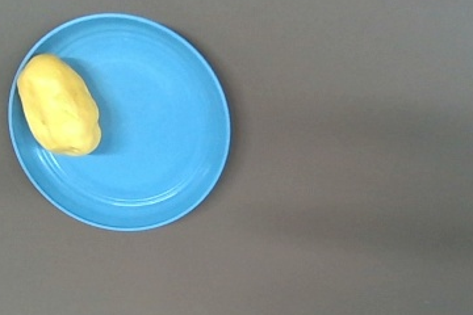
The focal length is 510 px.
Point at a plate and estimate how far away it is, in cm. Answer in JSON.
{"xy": [158, 162], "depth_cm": 48.1}
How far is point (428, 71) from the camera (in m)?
0.443
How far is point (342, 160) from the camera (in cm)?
47.8
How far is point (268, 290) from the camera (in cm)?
53.8
